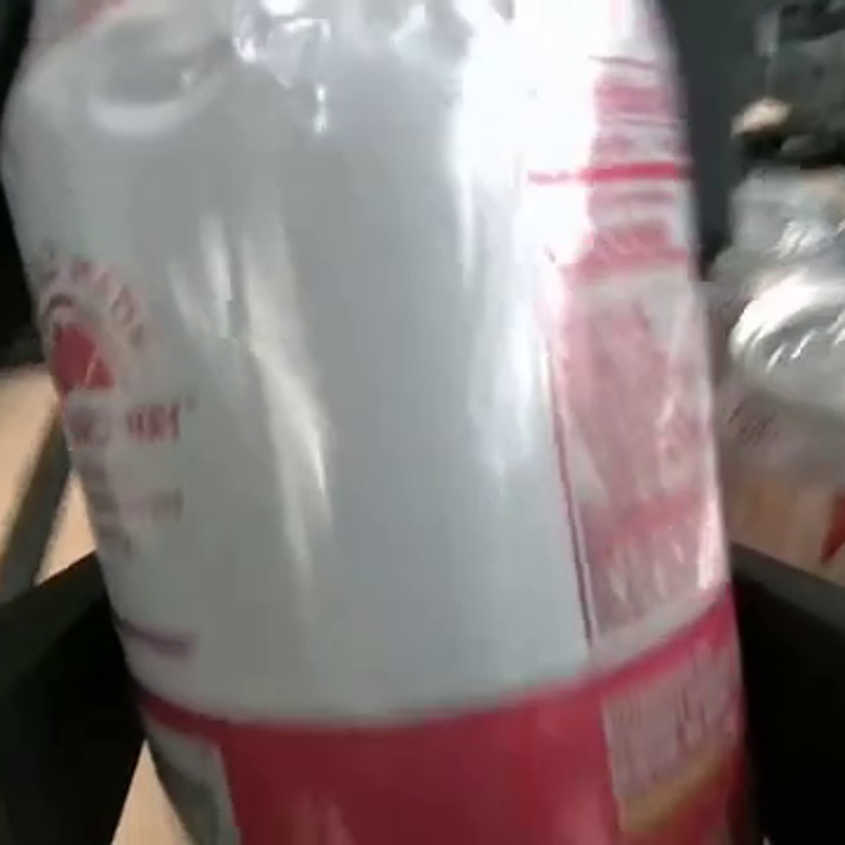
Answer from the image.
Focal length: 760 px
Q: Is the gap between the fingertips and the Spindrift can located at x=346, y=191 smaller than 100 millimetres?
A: Yep.
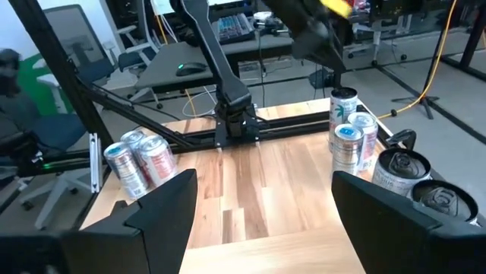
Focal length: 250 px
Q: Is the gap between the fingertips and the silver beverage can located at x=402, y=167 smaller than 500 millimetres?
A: Yep.
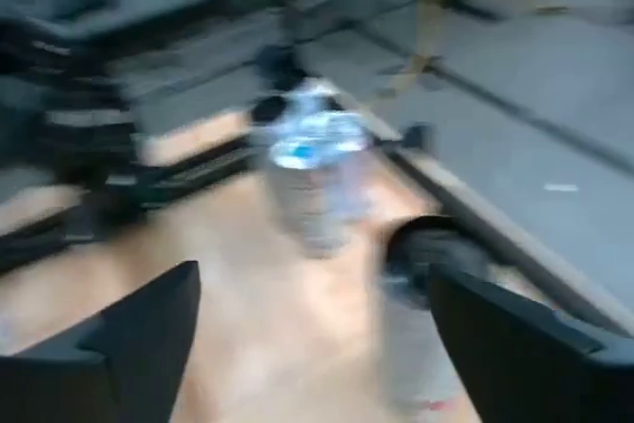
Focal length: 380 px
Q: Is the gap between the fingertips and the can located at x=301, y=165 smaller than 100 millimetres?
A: Nope.
